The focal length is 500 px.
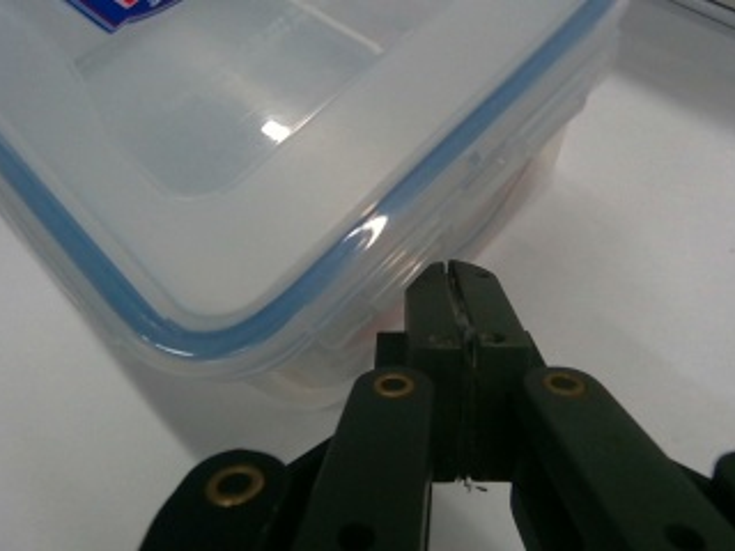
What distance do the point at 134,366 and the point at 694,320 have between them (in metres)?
0.164

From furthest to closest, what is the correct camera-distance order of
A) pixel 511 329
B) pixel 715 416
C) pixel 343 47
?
pixel 343 47
pixel 715 416
pixel 511 329

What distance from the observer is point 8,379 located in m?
0.162

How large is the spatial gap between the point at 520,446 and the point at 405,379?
0.020 m

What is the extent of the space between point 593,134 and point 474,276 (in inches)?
3.71

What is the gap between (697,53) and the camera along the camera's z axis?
17.0 centimetres

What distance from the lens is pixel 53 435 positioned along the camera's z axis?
0.151 metres

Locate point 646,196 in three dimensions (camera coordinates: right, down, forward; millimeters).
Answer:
(88, -25, 151)

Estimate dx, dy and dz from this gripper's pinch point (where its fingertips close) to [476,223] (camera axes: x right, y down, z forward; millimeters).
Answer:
(16, -22, 38)

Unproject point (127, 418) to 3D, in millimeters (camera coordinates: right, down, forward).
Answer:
(-69, 42, 149)

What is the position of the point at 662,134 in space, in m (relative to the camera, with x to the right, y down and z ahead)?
(0.099, -0.047, 0.159)

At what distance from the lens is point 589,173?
158 millimetres

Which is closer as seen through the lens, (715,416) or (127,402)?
(715,416)

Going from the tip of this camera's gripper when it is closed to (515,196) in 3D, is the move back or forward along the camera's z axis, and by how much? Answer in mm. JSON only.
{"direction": "forward", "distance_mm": 47}

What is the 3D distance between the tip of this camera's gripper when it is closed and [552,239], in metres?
0.059

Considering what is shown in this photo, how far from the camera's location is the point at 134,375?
6.11 inches

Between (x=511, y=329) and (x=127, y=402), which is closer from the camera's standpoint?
(x=511, y=329)

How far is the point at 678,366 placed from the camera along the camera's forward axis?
0.128 metres

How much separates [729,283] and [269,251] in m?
0.138

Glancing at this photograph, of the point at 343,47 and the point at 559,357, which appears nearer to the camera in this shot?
the point at 559,357

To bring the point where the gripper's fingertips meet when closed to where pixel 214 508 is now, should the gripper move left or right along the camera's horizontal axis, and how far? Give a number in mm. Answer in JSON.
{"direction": "left", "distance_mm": 32}

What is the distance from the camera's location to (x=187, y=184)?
183mm

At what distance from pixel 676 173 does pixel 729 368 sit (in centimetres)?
6.4

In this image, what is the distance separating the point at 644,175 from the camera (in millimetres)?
154

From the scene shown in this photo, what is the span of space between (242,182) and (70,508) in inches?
4.32

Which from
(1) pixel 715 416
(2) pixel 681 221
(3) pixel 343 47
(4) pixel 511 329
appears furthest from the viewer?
(3) pixel 343 47

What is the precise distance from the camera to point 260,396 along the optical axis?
0.146 m
